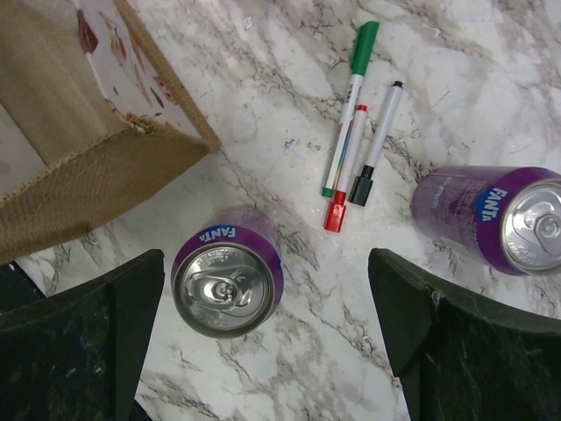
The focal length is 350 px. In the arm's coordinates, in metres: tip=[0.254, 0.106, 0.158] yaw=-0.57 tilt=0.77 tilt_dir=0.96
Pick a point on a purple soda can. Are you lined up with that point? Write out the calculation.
Purple soda can: pixel (226, 272)
Where the gripper would land, going straight down: (265, 233)
Error right in the picture ≈ -0.021 m
Error up in the picture ≈ -0.017 m
Picture right, in the arm's axes = (cos(yaw), sin(yaw)) = (cos(-0.57), sin(-0.57)) = (0.842, -0.540)
Picture up, in the arm's axes = (-sin(yaw), cos(yaw)) = (0.540, 0.842)
Move = error right × picture right + error up × picture up = -0.021 × (0.842, -0.540) + (-0.017) × (0.540, 0.842) = (-0.027, -0.003) m
Target = tip + move = (0.254, 0.106) + (-0.027, -0.003) = (0.227, 0.103) m
Distance to move = √((-0.027)² + (-0.003)²) = 0.027 m
Lined up (within 0.02 m)? 0.027 ≥ 0.02, so no
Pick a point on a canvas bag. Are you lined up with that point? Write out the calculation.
Canvas bag: pixel (110, 153)
Where the gripper would land, going straight down: (265, 233)
Error right in the picture ≈ -0.067 m
Error up in the picture ≈ 0.044 m
Picture right, in the arm's axes = (cos(yaw), sin(yaw)) = (cos(-0.57), sin(-0.57)) = (0.842, -0.540)
Picture up, in the arm's axes = (-sin(yaw), cos(yaw)) = (0.540, 0.842)
Move = error right × picture right + error up × picture up = -0.067 × (0.842, -0.540) + 0.044 × (0.540, 0.842) = (-0.033, 0.073) m
Target = tip + move = (0.254, 0.106) + (-0.033, 0.073) = (0.221, 0.179) m
Distance to move = √((-0.033)² + 0.073²) = 0.080 m
Lined up (within 0.02 m)? 0.080 ≥ 0.02, so no
